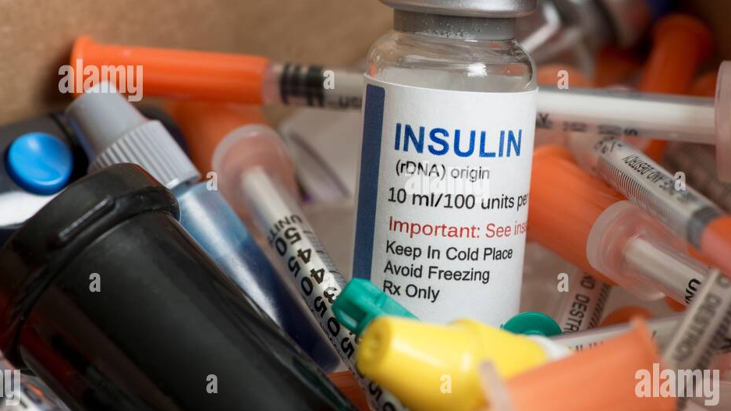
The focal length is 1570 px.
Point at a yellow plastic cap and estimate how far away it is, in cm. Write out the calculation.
Location: (440, 363)
Endpoints: (359, 363), (548, 359)
Span in the image = sqrt((548 - 359)^2 + (363 - 359)^2) = 189 px
True span ≈ 2.0 cm
Distance from the camera = focal length * true span / span in the image = 1570 * 2.0 / 189 = 16.6 cm
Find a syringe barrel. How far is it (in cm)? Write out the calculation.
Location: (626, 112)
Endpoints: (537, 107), (714, 121)
Span in the image = sqrt((714 - 537)^2 + (121 - 107)^2) = 178 px
True span ≈ 2.5 cm
Distance from the camera = focal length * true span / span in the image = 1570 * 2.5 / 178 = 22.1 cm
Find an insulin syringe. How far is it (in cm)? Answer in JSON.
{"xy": [558, 110], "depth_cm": 21.8}
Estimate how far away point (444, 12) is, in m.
0.188
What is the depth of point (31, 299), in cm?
17.5
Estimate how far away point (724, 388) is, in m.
0.187
